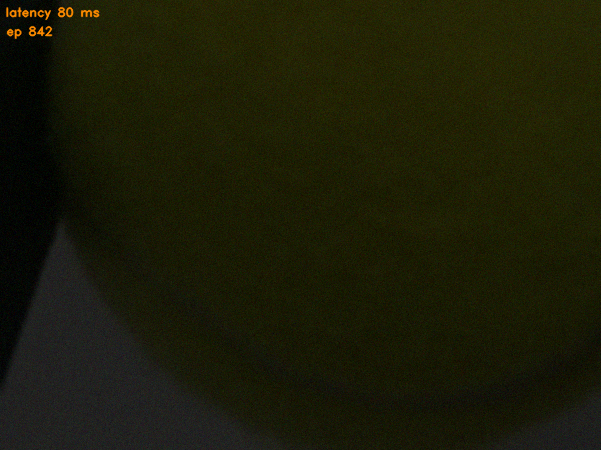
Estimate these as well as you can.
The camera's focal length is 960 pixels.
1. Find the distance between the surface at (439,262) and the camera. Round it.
8 cm
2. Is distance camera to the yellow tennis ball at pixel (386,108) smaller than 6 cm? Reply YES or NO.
NO
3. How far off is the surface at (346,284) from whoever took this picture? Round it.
9 cm
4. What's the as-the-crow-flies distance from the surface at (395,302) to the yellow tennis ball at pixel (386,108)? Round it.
2 cm
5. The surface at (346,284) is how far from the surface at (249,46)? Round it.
2 cm
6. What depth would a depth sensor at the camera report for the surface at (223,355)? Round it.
9 cm
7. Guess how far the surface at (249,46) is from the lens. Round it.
8 cm
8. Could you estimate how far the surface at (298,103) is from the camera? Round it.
8 cm
